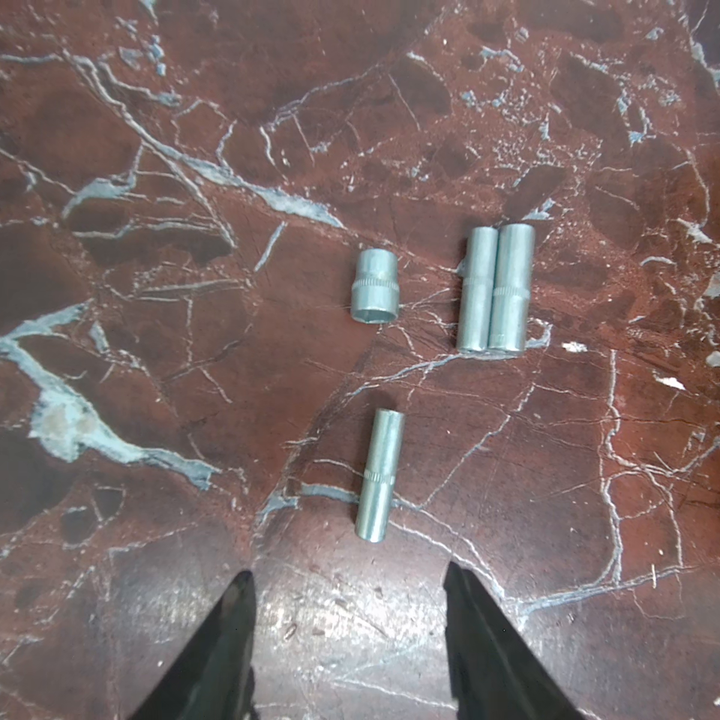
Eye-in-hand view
the short socket located at (x=375, y=281) left-right offset from the fingertips: right 0.8 centimetres
the short socket located at (x=375, y=281) approach depth from the fingertips: 8.1 centimetres
lateral correction for the thin socket located at (x=380, y=473): right 1.0 centimetres
